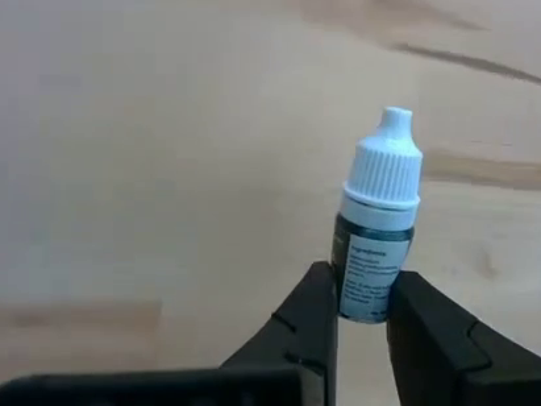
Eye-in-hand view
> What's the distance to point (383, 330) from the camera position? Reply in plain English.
From the lens, point (383, 330) is about 15.2 cm away.
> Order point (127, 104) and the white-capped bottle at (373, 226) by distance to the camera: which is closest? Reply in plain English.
In this photo, of point (127, 104) and the white-capped bottle at (373, 226), the one closer to the camera is the white-capped bottle at (373, 226).
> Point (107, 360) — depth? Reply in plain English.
Seen from the camera, point (107, 360) lies at a depth of 13.0 cm.
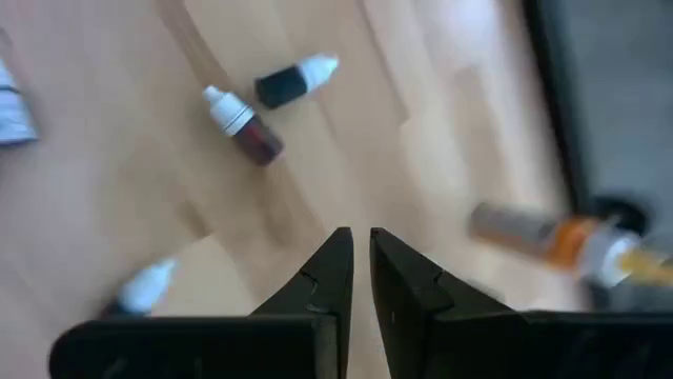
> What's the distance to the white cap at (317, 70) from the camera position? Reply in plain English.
From the lens, the white cap at (317, 70) is about 18.9 cm away.
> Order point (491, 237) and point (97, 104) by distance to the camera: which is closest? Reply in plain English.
In this photo, of point (491, 237) and point (97, 104), the one closer to the camera is point (97, 104).
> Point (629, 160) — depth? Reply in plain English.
Seen from the camera, point (629, 160) lies at a depth of 35.3 cm.
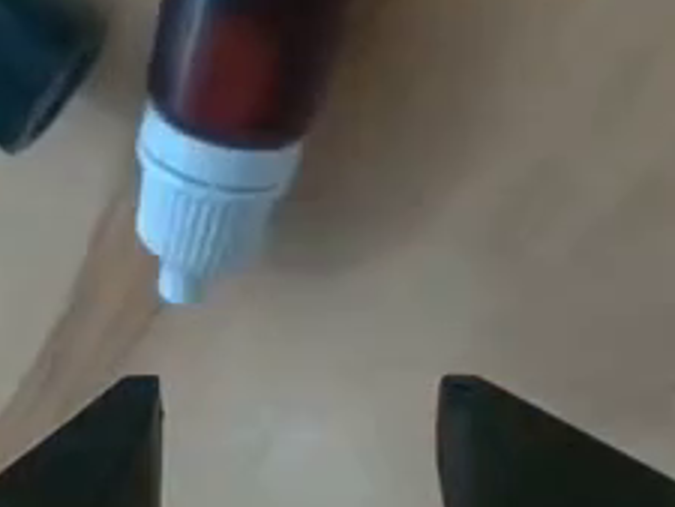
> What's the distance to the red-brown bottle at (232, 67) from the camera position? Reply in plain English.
From the lens, the red-brown bottle at (232, 67) is about 9.7 cm away.
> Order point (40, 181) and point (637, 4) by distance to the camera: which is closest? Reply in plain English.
In this photo, of point (40, 181) and point (637, 4), the one closer to the camera is point (637, 4).
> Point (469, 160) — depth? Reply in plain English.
Seen from the camera, point (469, 160) lies at a depth of 11.3 cm.
